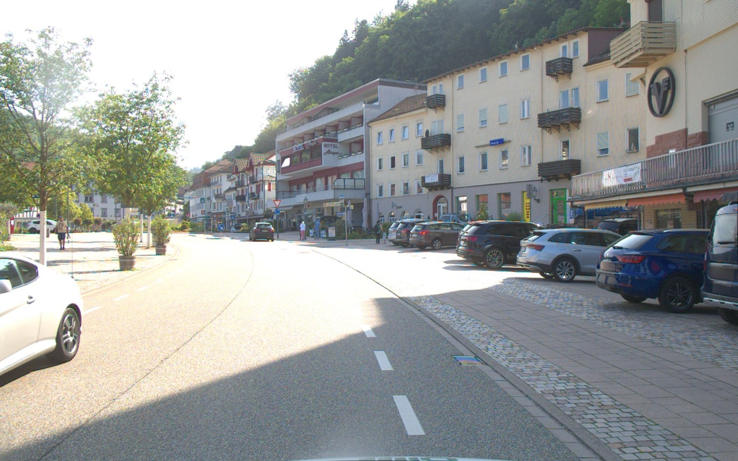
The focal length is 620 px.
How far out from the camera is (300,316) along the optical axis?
10779 millimetres

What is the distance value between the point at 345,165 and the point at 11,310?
72.0 meters

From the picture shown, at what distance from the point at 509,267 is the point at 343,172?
2167 inches

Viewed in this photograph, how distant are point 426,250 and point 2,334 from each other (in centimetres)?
2878

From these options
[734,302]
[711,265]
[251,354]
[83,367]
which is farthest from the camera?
[711,265]

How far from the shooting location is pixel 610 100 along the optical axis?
144ft

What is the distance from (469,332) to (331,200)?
224 ft

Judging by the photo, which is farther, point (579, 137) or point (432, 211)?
point (432, 211)

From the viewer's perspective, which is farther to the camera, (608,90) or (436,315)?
(608,90)

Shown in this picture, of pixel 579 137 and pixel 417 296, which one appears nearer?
pixel 417 296

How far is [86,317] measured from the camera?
308 inches

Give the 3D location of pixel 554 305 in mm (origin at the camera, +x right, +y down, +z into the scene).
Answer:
(3485, 1453, 12060)

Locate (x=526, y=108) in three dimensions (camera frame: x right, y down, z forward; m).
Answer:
(12.43, -9.26, 51.01)

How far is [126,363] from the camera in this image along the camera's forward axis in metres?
7.13

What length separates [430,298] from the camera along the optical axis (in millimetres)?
13644

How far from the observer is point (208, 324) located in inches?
388

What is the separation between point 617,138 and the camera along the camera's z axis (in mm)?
43662

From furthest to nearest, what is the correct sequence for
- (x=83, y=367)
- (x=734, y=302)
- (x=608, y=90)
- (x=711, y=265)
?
(x=608, y=90) → (x=711, y=265) → (x=734, y=302) → (x=83, y=367)

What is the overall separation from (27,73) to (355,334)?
37.6 feet

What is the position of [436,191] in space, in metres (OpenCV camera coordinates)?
(5.98, -3.34, 60.69)

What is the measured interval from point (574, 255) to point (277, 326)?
1040 cm

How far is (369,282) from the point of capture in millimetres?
17491

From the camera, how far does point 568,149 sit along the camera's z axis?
47.2 m
